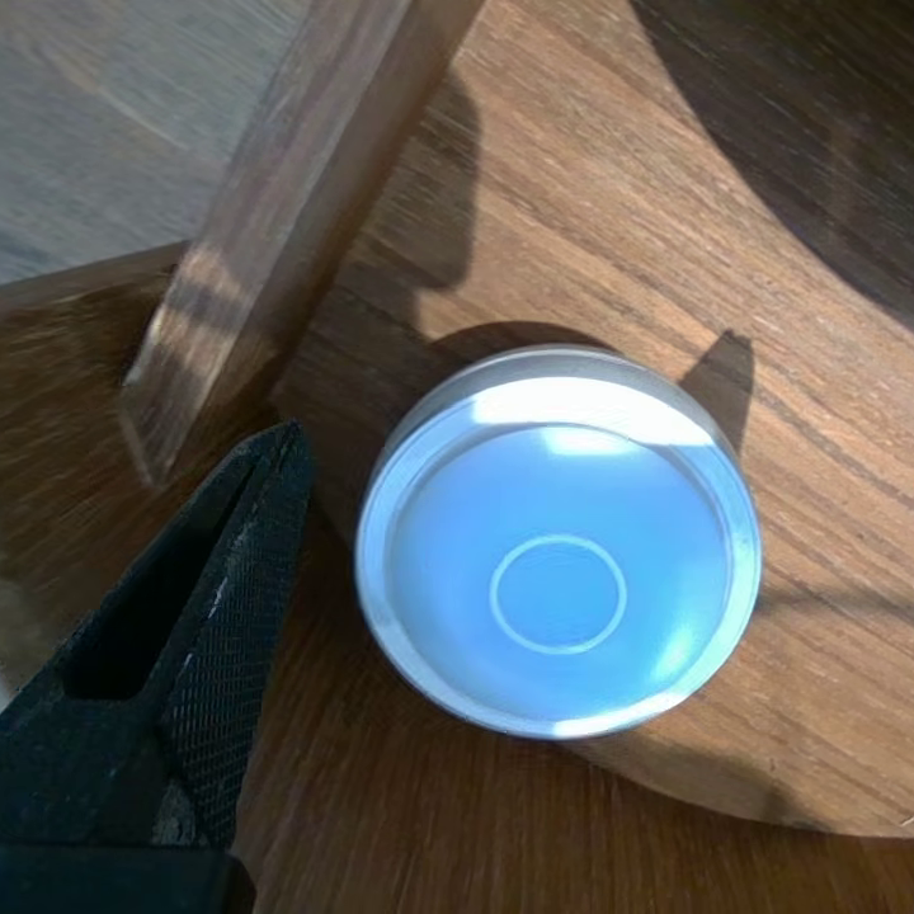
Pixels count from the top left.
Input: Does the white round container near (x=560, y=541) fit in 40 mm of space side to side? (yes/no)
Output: no
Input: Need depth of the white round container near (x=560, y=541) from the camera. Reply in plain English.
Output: Measured from the camera, the white round container near (x=560, y=541) is 148 mm away.
